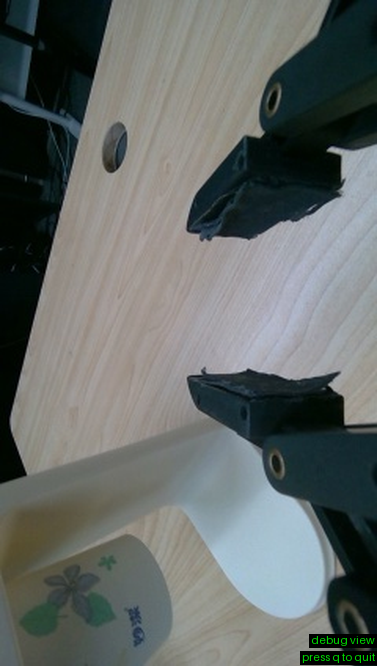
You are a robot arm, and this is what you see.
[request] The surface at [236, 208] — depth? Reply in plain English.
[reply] It's about 8.4 centimeters away.
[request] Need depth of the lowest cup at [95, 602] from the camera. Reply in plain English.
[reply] Around 14.4 centimeters.
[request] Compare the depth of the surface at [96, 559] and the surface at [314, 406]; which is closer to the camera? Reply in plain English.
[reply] the surface at [314, 406]
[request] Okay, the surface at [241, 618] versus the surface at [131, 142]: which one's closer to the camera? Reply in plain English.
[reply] The surface at [241, 618] is the nearer one.
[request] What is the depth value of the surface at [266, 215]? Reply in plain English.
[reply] That's 8.9 centimeters.
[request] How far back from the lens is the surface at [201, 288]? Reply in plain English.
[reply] Its depth is about 27.6 centimeters.
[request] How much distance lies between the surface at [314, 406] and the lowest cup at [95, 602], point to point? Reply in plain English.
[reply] Approximately 13.8 centimeters.
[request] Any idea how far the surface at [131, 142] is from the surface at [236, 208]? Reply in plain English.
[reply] Around 30.5 centimeters, point to point.
